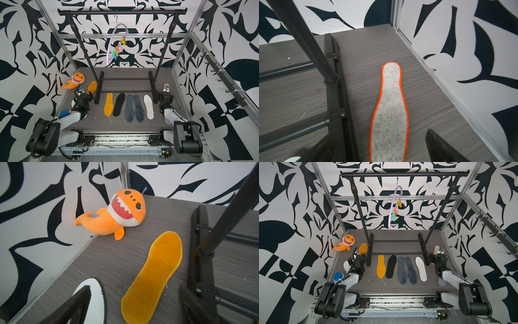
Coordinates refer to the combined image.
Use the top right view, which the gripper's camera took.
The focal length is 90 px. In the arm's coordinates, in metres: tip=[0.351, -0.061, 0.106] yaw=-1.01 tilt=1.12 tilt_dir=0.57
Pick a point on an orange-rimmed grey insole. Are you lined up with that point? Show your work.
Orange-rimmed grey insole: pixel (389, 112)
Spot straight below the gripper: (385, 143)
Gap right in the image: about 0.009 m
Gap up in the image: about 0.051 m
Image right, in the arm's axes = (cos(yaw), sin(yaw)) = (cos(-1.01), sin(-1.01)) = (0.532, -0.847)
Image up, in the arm's axes = (-sin(yaw), cos(yaw)) = (0.847, 0.532)
Move = gap right * image right + gap up * image up = 0.009 * (0.532, -0.847) + 0.051 * (0.847, 0.532) = (0.048, 0.020) m
New position = tip + move = (0.351, -0.061) + (0.048, 0.020) = (0.399, -0.041) m
Length of the move = sqrt(0.048^2 + 0.020^2) = 0.052 m
Lined up (within 0.02 m)? 0.052 >= 0.02, so no
